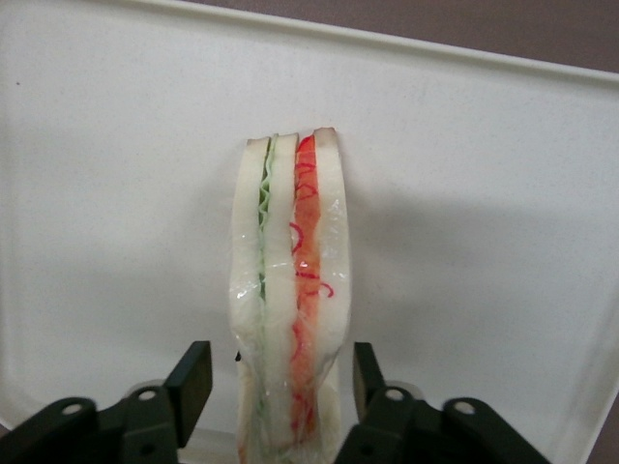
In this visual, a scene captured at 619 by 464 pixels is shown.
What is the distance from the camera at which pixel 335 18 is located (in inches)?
7.08

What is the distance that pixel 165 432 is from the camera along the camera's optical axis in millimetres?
90

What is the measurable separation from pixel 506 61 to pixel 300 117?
0.103 meters

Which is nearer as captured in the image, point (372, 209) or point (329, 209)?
point (329, 209)

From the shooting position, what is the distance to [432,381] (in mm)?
230

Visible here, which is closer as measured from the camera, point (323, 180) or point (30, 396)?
point (323, 180)

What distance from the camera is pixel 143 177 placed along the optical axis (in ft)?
0.670

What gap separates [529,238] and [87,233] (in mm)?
248

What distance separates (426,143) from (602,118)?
0.087 meters

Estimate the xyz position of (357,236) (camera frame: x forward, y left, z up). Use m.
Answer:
(0.208, -0.025, 0.000)

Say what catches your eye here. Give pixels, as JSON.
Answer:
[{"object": "triangular clear-wrapped sandwich wedge", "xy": [289, 290]}]

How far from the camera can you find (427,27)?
0.179 metres

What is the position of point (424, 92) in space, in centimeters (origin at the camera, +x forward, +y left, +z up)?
(18.6, -5.6, 7.2)

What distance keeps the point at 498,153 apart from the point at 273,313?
0.141m

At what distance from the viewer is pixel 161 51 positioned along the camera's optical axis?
0.612 ft

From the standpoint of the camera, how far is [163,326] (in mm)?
228

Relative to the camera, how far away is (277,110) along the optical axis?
0.192 m

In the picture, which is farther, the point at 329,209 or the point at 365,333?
the point at 365,333
